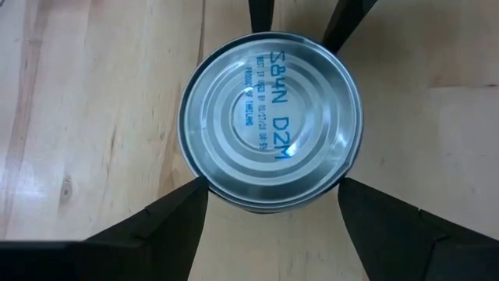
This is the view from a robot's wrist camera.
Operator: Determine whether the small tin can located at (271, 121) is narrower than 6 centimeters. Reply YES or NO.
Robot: NO
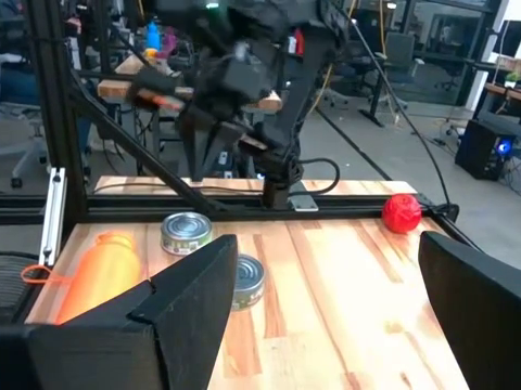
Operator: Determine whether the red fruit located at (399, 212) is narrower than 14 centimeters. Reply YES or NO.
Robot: YES
